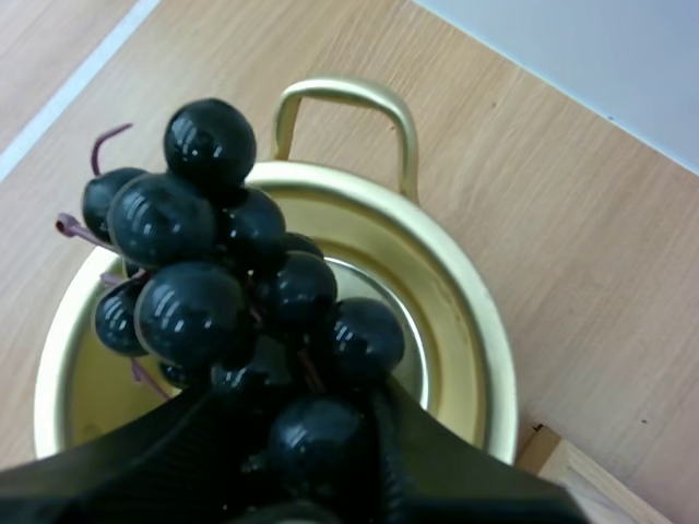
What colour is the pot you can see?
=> The pot is gold.
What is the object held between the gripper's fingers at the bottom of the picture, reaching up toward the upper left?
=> A bunch of dark grapes
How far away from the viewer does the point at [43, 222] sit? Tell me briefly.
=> In this image, the depth of the point at [43, 222] is roughly 23.7 centimetres.
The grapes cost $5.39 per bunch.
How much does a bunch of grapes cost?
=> $5.39
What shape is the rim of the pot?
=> The rim of the pot is round.
